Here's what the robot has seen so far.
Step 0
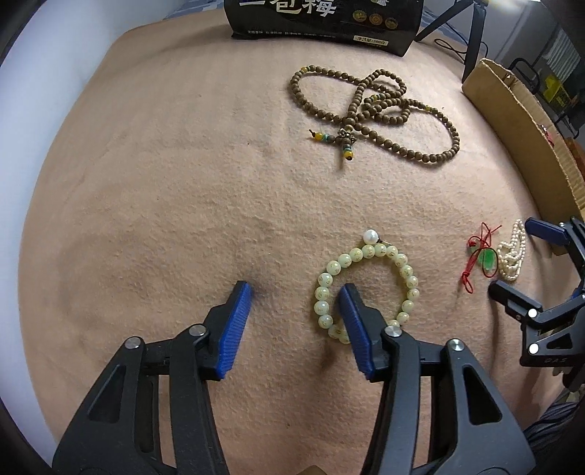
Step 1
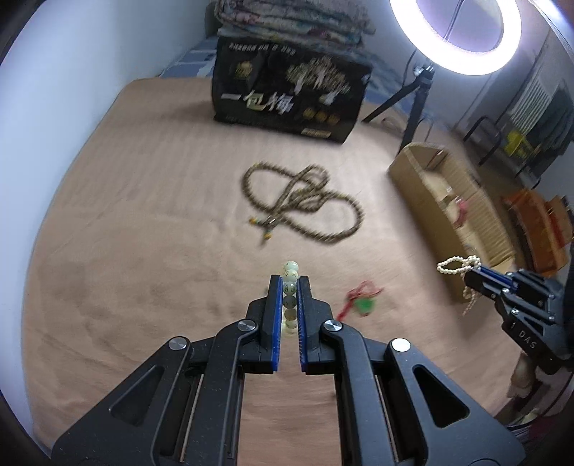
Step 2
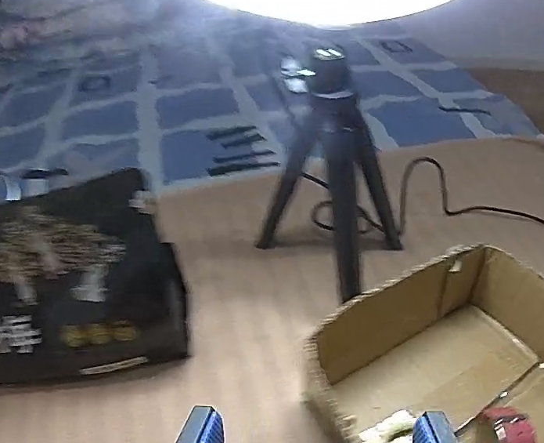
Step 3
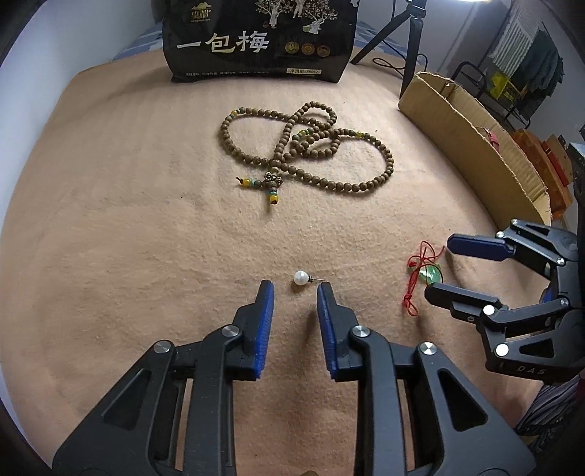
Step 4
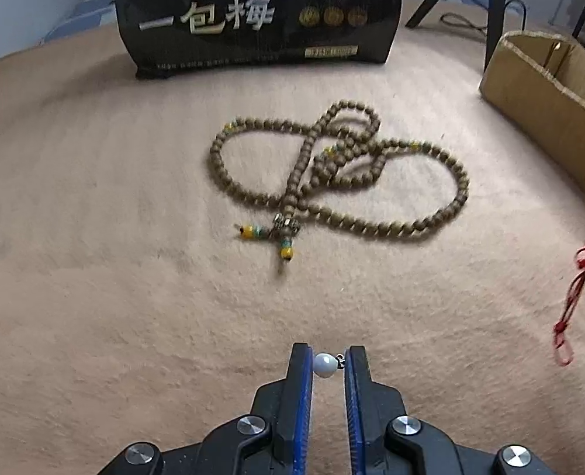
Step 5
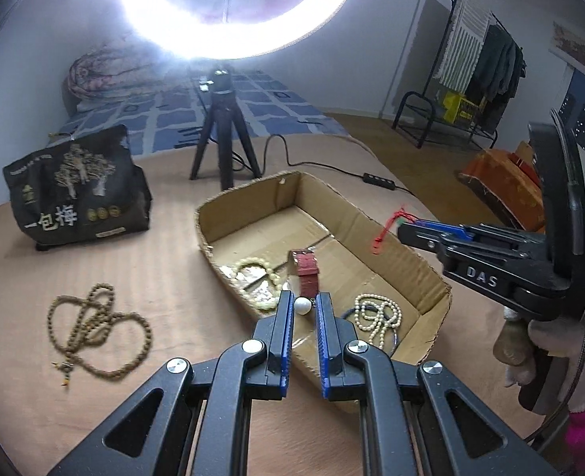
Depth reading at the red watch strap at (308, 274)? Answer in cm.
approximately 22.3 cm
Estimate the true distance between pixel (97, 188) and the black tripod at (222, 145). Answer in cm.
approximately 17.7 cm
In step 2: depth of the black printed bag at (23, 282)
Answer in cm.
approximately 28.7 cm
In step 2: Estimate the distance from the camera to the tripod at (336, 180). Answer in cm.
approximately 31.3 cm
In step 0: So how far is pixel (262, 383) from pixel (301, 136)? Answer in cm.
approximately 15.8 cm
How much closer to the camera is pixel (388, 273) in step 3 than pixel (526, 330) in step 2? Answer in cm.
16.4 cm
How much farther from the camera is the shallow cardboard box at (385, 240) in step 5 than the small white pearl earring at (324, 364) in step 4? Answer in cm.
13.7 cm
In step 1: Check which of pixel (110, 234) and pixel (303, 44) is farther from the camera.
pixel (303, 44)
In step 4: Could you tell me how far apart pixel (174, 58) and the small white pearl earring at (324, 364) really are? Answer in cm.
approximately 27.3 cm
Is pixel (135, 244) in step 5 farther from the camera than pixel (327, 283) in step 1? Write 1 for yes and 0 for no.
1
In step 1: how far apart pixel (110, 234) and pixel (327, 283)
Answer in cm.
approximately 26.0 cm
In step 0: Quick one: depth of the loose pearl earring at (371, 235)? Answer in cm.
approximately 12.5 cm
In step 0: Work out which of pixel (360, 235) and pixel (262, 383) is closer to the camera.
pixel (262, 383)
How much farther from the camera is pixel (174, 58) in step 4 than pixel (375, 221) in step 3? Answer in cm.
11.0 cm
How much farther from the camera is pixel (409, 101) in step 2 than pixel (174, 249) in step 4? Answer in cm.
51.4 cm
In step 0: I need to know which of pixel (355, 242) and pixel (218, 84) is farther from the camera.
pixel (218, 84)
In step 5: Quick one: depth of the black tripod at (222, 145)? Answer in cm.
approximately 29.0 cm
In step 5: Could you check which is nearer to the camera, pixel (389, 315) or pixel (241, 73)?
pixel (389, 315)
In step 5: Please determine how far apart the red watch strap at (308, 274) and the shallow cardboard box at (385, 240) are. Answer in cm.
approximately 11.6 cm
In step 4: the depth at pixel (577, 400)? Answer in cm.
approximately 12.9 cm
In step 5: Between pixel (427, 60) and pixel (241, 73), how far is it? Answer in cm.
approximately 172.6 cm
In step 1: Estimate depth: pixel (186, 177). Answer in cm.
approximately 26.2 cm
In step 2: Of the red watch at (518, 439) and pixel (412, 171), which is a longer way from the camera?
pixel (412, 171)
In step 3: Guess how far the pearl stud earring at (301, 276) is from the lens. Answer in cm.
approximately 13.5 cm
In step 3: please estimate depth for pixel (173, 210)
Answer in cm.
approximately 14.2 cm
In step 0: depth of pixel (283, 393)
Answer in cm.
approximately 10.1 cm
